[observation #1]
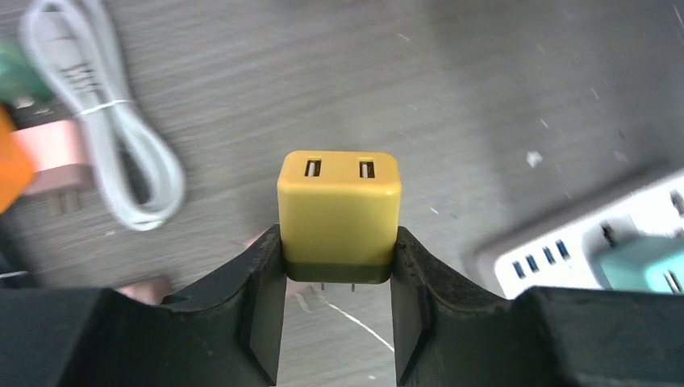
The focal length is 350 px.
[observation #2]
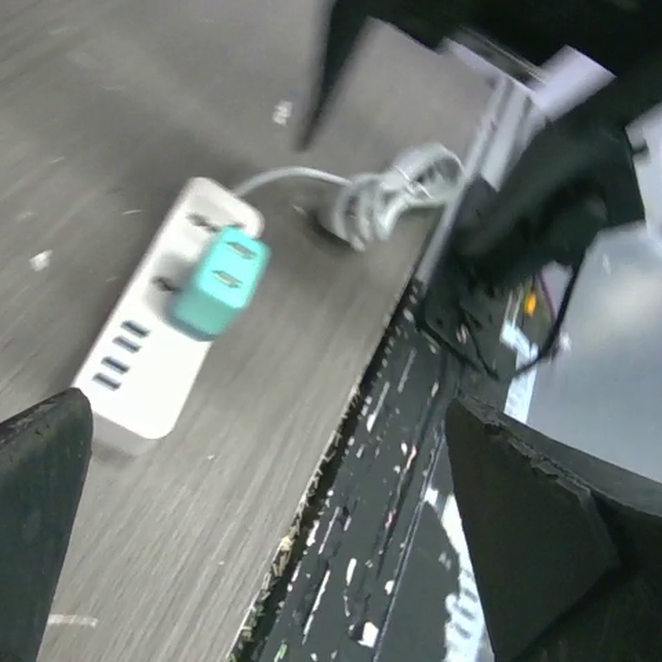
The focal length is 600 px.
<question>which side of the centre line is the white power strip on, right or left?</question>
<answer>left</answer>
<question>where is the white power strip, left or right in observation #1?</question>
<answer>right</answer>
